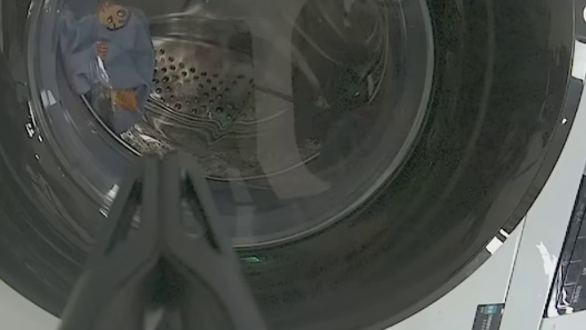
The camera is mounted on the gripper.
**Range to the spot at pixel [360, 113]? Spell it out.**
Forty-two centimetres

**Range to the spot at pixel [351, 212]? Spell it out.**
Forty-three centimetres

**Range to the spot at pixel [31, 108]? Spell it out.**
Thirty-eight centimetres

